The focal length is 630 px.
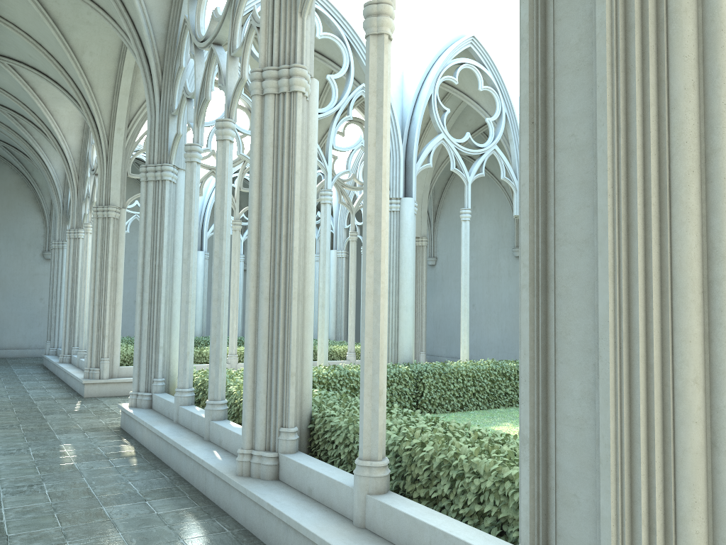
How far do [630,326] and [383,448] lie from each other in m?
2.41

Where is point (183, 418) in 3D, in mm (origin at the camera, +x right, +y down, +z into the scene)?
(-2270, 1847, 7972)

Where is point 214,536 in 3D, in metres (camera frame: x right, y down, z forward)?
(-1.20, 2.13, 5.08)

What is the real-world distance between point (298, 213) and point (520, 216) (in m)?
3.04

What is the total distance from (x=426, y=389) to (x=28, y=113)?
13.6 m

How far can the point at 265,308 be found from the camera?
5.66 metres

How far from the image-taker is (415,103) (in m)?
12.7

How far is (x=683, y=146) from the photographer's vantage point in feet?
7.90

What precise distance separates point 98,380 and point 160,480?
7.30m

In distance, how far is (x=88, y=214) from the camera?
1641 centimetres

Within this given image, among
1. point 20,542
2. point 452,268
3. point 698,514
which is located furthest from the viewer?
point 452,268

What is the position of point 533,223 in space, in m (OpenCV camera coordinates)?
(0.76, -0.22, 2.80)

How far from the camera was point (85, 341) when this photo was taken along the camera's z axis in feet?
53.0

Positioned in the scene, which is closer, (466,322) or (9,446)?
(9,446)

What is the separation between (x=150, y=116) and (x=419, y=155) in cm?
523

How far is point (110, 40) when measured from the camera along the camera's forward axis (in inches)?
502

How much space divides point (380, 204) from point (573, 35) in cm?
196

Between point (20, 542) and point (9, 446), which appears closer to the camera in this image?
point (20, 542)

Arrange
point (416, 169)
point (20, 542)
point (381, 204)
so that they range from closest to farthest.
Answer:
1. point (381, 204)
2. point (20, 542)
3. point (416, 169)

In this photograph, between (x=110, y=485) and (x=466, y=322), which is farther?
(x=466, y=322)

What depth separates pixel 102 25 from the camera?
1247 centimetres

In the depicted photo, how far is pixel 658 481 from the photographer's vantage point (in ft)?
7.72

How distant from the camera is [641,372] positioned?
2380 mm
